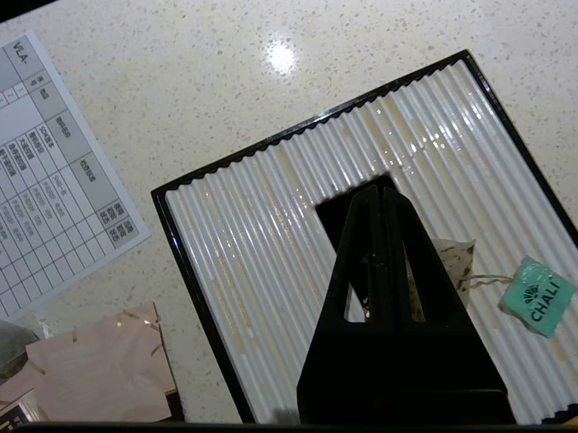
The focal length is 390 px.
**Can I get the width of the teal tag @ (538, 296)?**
Roughly 2.0 centimetres

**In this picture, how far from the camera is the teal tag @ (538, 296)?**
Roughly 13.1 centimetres

